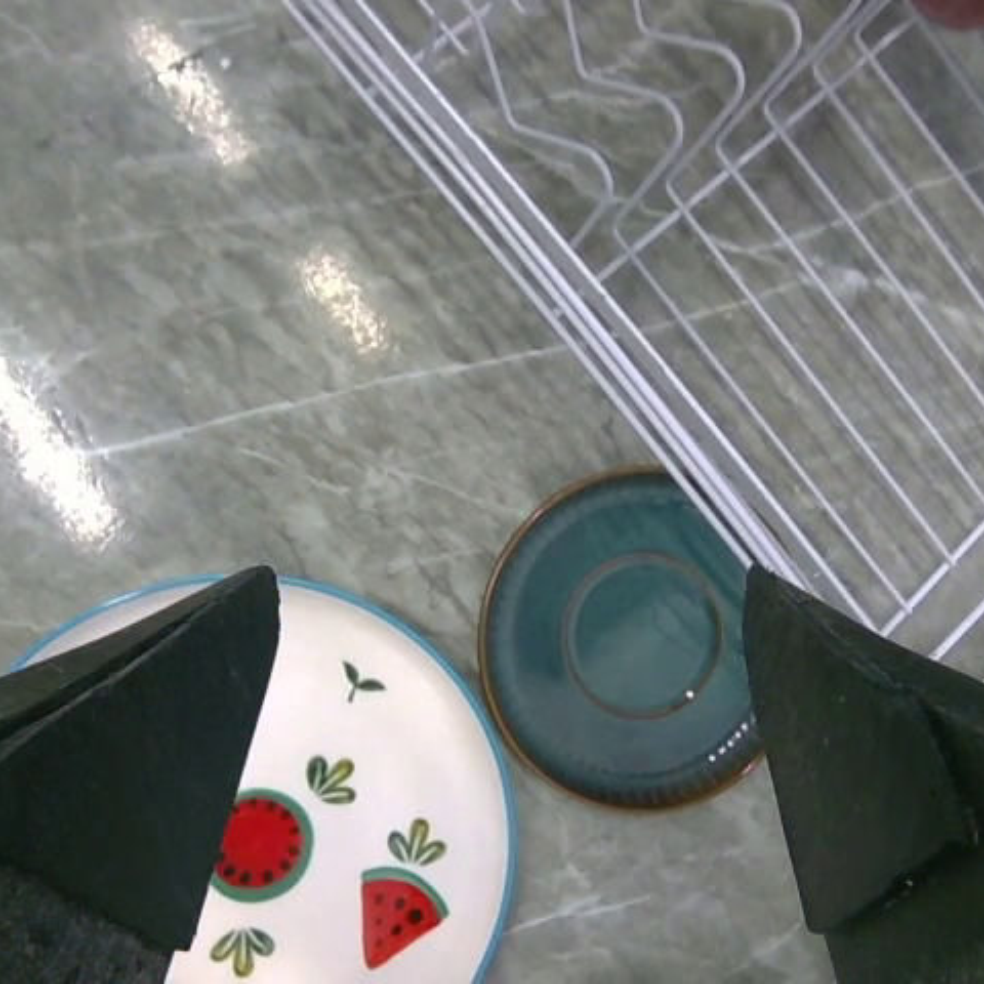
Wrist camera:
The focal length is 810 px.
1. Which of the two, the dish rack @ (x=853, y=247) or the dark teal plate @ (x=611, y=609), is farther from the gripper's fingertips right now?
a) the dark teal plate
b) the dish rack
b) the dish rack
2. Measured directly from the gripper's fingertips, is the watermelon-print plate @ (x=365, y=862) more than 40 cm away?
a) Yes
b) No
b) No
